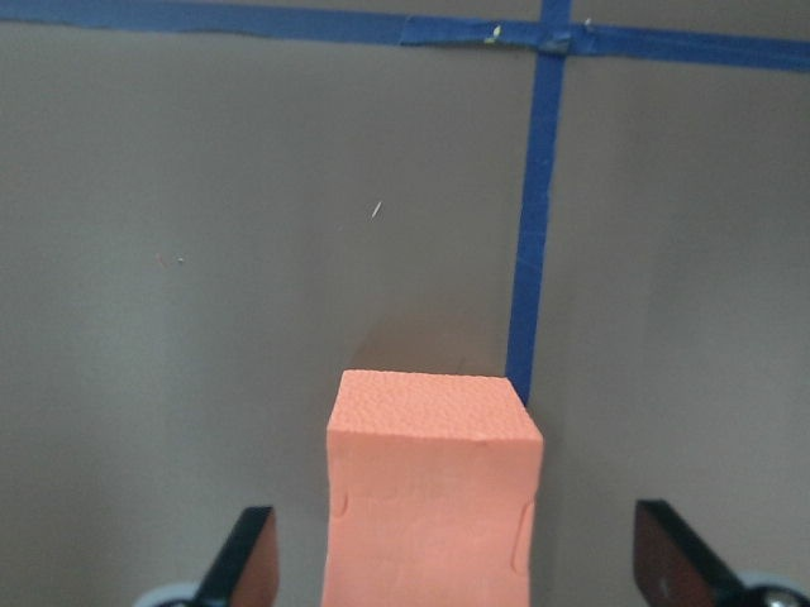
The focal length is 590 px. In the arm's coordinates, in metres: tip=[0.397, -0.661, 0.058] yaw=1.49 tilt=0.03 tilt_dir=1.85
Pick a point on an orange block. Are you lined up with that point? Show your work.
Orange block: pixel (437, 454)
Going straight down, the gripper lands at: (451, 516)
Gap right in the image ~ -0.005 m
Gap up in the image ~ 0.019 m
Image right, in the arm's axes = (cos(yaw), sin(yaw)) = (cos(1.49), sin(1.49)) = (0.081, 0.997)
Image up, in the arm's axes = (-sin(yaw), cos(yaw)) = (-0.997, 0.081)
Move = gap right * image right + gap up * image up = -0.005 * (0.081, 0.997) + 0.019 * (-0.997, 0.081) = (-0.019, -0.003) m
Target = tip + move = (0.397, -0.661) + (-0.019, -0.003) = (0.378, -0.664) m
Length of the move = sqrt((-0.019)**2 + (-0.003)**2) = 0.019 m
Lined up (within 0.02 m)? 0.019 < 0.02, so yes
